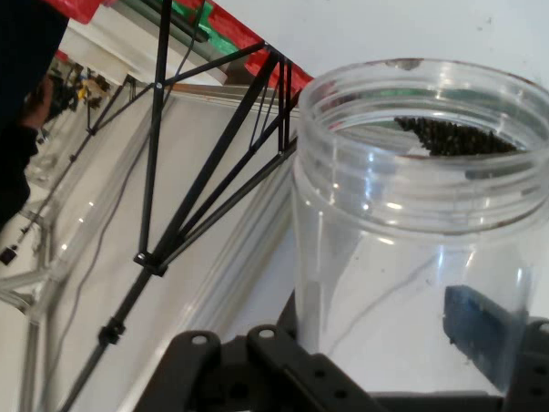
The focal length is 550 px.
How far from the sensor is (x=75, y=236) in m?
3.052

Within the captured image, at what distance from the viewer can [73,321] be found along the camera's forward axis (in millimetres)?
2358

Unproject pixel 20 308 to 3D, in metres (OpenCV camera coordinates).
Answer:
(-1.344, 0.543, 2.949)

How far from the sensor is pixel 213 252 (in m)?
1.373

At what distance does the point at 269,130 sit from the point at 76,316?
1.619m

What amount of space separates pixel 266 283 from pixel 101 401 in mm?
734

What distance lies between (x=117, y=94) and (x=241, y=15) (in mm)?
2691

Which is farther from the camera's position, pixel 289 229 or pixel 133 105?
pixel 133 105

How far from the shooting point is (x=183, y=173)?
2089mm

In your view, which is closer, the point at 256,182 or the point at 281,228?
the point at 256,182

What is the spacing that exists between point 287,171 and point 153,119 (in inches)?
13.24

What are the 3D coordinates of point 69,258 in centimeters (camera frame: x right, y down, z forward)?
(-110.7, 28.4, 300.5)

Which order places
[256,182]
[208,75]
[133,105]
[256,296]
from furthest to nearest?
1. [133,105]
2. [208,75]
3. [256,296]
4. [256,182]

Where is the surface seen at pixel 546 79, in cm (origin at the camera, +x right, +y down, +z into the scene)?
(22.2, -10.3, 45.4)

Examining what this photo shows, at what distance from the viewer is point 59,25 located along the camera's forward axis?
959 mm

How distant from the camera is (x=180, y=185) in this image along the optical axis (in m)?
2.049

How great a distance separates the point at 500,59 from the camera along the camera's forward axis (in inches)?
18.34

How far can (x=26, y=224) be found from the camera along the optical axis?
3.907 m

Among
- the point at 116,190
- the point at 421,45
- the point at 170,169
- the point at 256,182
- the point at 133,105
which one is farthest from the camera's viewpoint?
the point at 133,105

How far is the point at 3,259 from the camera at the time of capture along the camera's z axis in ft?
11.852

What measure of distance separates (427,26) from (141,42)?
1.124 metres

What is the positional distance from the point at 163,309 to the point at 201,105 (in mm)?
1080
